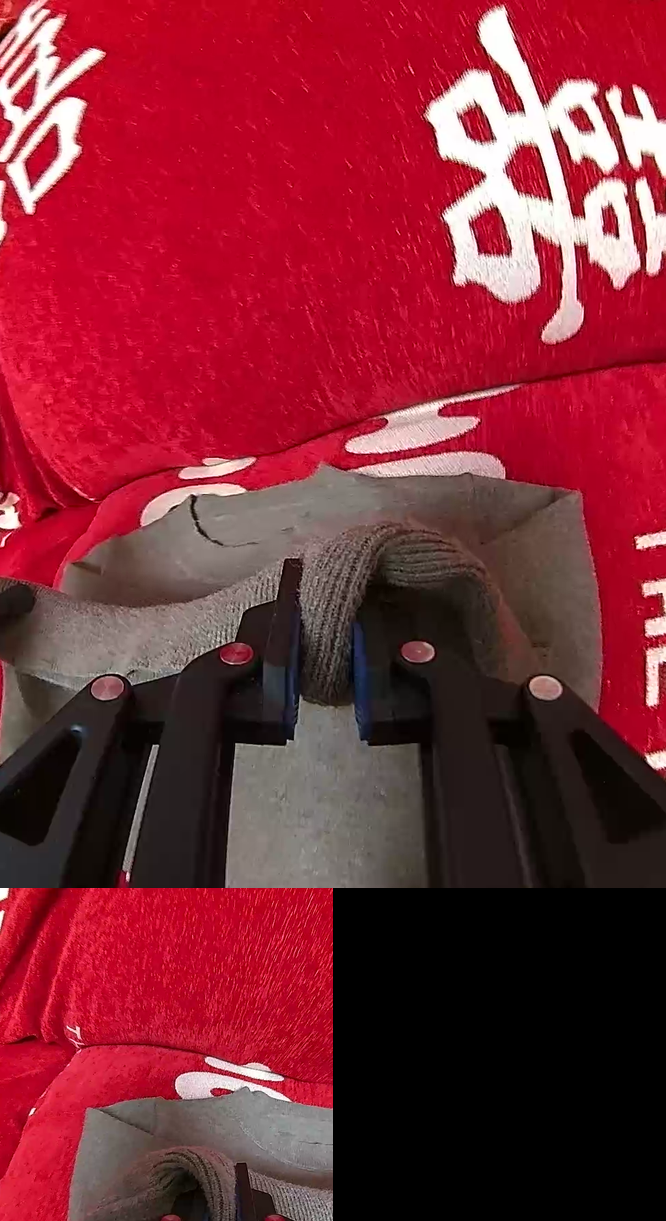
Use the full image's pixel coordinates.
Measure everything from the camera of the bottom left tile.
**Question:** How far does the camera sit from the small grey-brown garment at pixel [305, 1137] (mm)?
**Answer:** 223 mm.

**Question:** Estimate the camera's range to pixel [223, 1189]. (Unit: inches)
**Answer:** 3.5 in.

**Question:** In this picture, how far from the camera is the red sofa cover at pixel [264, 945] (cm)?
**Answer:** 20.4 cm.

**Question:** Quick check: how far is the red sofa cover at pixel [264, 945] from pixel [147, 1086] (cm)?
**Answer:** 19.0 cm.

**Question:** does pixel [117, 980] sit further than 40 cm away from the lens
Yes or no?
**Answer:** No.

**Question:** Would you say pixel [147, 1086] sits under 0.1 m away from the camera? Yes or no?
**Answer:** No.

